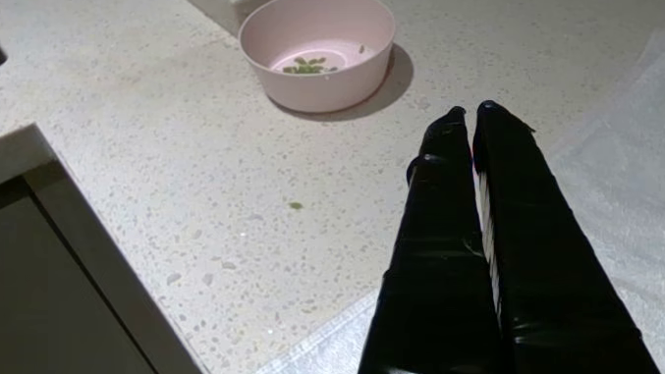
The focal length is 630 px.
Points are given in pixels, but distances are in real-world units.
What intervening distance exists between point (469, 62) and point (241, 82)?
7.34 inches

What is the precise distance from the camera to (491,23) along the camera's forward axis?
0.544 meters

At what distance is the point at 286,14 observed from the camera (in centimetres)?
52.9

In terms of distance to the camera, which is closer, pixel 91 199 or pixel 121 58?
pixel 91 199

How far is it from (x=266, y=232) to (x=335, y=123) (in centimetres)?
10.8

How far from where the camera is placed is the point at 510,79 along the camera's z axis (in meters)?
0.485

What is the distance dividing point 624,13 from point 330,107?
0.918ft

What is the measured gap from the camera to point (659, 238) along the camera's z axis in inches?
13.98

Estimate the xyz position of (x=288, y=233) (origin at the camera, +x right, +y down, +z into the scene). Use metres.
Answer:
(-0.026, 0.029, 0.410)

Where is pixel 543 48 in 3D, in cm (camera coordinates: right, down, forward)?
(17.6, -11.5, 50.8)

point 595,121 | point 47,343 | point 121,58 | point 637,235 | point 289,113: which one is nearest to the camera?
point 637,235

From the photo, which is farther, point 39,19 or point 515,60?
point 39,19

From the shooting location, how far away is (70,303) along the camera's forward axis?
0.665 m

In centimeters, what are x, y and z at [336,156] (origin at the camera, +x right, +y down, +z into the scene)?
(0.4, -2.1, 45.3)

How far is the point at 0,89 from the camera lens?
1.851 feet

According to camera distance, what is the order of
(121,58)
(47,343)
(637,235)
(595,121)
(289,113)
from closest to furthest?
1. (637,235)
2. (595,121)
3. (289,113)
4. (121,58)
5. (47,343)

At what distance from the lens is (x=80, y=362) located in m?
0.718

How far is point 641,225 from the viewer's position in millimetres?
364

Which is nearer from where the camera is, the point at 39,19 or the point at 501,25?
the point at 501,25

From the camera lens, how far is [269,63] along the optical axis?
526 mm

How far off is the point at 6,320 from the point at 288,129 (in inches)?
13.45

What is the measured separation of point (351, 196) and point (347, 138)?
0.188 feet

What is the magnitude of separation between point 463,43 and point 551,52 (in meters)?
0.075
